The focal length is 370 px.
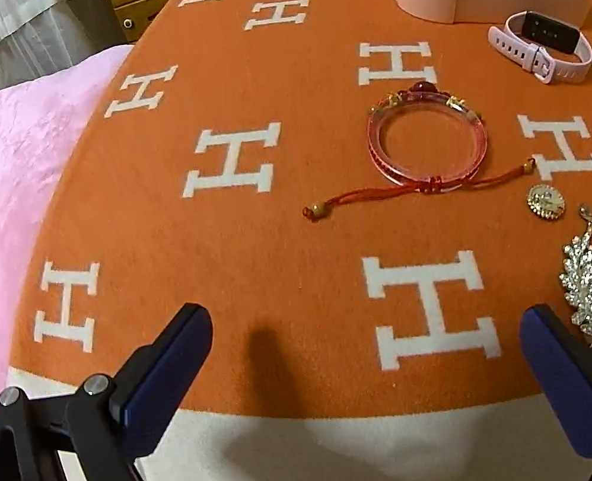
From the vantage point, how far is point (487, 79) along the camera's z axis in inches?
7.03

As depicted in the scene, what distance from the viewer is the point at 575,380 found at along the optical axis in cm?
6.5

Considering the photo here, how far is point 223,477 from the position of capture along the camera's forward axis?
11.5 cm

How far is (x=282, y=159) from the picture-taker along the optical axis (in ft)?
0.571

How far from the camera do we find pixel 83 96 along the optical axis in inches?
18.27

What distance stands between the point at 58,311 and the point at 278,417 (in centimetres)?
12.5

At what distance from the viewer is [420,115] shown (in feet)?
0.566

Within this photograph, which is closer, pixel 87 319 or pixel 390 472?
pixel 390 472

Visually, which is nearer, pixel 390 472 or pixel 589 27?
pixel 390 472

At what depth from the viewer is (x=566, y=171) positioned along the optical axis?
0.467 feet

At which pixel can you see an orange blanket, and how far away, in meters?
[305, 289], 0.143 meters

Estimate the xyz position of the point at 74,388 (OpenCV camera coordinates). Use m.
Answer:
(-0.107, 0.071, 0.139)

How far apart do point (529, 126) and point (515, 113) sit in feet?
0.036

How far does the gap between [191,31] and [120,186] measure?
5.99 inches

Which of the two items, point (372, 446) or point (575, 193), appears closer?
point (372, 446)

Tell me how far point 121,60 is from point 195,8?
312mm

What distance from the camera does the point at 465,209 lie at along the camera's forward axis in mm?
145

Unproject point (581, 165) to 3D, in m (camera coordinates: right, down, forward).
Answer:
(0.145, -0.036, 0.142)
